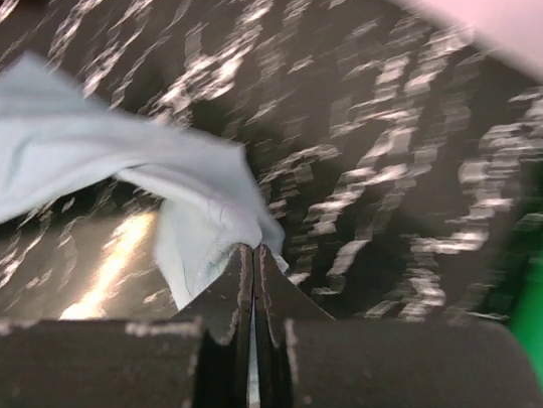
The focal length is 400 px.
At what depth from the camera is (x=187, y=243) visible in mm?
405

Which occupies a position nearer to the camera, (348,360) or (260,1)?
(348,360)

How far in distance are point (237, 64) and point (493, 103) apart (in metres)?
0.296

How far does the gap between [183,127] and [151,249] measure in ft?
0.472

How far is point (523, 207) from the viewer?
439 millimetres

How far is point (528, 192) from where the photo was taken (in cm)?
44.0

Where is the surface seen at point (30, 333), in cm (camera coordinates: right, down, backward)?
(-2.1, 1.1, -3.3)

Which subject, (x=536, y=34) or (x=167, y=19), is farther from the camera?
(x=167, y=19)

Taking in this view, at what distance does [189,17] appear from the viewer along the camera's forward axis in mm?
467

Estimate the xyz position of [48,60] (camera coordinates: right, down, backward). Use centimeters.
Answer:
(-27.1, -17.4, -46.3)

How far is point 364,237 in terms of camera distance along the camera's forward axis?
0.437 metres

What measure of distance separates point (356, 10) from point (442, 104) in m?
0.150

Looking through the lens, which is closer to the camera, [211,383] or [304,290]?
[211,383]

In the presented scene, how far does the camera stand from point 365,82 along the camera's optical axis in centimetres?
45.6

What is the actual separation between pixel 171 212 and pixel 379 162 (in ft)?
0.780

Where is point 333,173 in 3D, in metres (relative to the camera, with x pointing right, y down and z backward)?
(0.069, -0.034, -0.445)

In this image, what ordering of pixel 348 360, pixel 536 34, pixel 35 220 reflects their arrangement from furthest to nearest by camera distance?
pixel 35 220 > pixel 536 34 > pixel 348 360

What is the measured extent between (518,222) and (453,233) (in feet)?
0.238

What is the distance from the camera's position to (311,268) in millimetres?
434

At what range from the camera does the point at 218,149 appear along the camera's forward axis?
0.429 m

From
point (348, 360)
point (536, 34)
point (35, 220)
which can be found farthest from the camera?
point (35, 220)

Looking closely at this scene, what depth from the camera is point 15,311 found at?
1.417ft

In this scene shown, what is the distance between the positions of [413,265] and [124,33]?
432 millimetres
